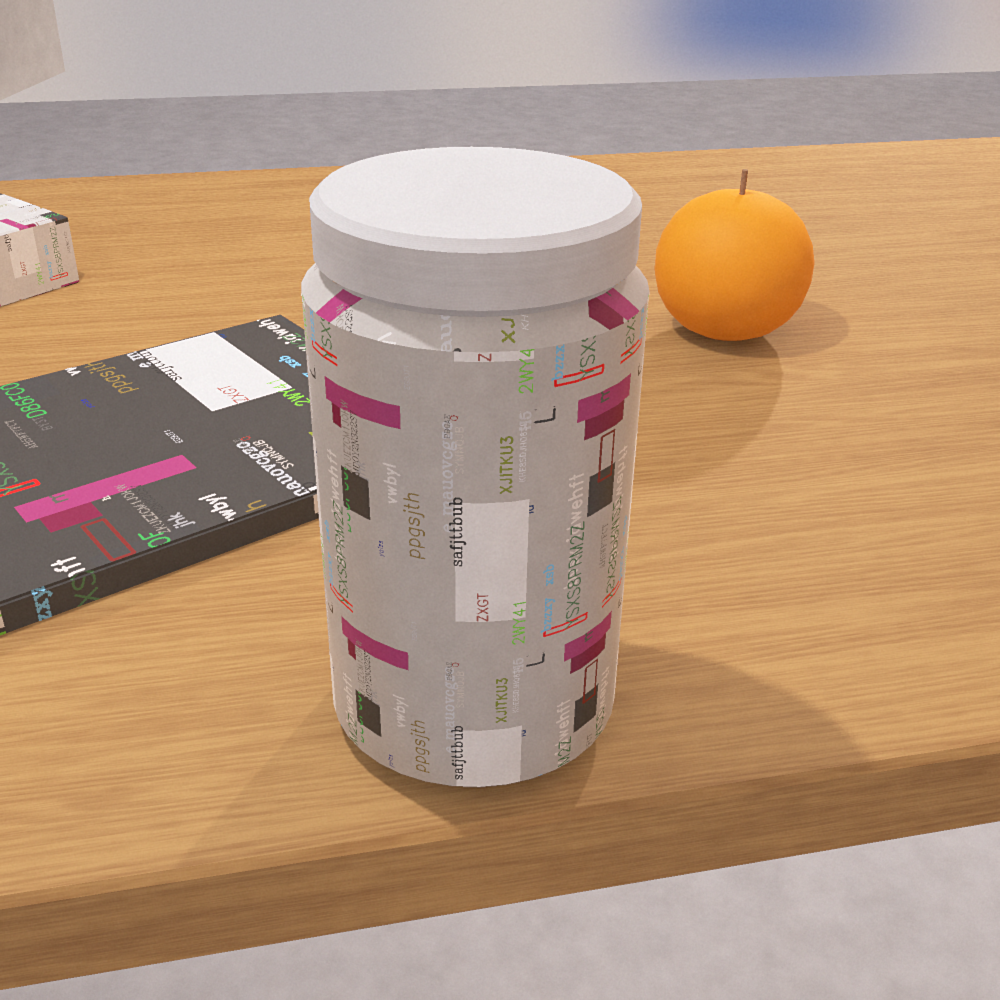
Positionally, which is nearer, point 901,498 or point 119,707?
point 119,707

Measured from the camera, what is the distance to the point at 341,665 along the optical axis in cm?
27.7

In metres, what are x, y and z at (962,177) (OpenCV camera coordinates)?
(0.295, -0.206, 0.741)

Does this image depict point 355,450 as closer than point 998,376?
Yes

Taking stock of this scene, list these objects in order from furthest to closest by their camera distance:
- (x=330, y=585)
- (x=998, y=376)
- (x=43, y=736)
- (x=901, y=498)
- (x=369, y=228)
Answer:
1. (x=998, y=376)
2. (x=901, y=498)
3. (x=43, y=736)
4. (x=330, y=585)
5. (x=369, y=228)

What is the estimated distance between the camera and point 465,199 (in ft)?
0.752

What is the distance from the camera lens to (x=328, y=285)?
232 mm

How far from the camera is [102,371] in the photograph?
17.85 inches

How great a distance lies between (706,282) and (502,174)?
0.819 feet

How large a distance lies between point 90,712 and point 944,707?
0.224 m

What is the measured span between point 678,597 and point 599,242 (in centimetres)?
15.7

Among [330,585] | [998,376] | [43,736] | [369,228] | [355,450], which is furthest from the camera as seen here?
[998,376]

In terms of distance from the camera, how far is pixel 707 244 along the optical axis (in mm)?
477

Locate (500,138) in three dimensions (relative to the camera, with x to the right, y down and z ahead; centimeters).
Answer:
(0.2, -131.0, 421.5)

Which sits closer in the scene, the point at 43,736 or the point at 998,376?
the point at 43,736

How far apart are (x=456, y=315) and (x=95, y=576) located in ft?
0.573

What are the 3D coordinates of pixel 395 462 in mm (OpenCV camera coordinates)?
(-21, -7, 232)

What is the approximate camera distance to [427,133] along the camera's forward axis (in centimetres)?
426.1

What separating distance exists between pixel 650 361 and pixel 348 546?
0.884 ft

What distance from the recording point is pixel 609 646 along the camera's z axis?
0.276m

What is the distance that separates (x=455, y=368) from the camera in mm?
217

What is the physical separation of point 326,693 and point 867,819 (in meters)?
0.144

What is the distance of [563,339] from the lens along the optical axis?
0.220 metres
